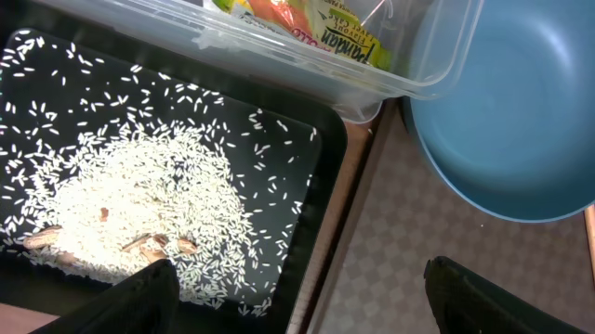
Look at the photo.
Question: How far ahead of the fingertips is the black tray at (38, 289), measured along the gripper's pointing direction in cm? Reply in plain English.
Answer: Around 8.4 cm forward.

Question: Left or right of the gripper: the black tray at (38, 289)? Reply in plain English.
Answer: The black tray at (38, 289)? left.

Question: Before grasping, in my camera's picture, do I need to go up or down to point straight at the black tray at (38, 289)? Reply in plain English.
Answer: Shift down.

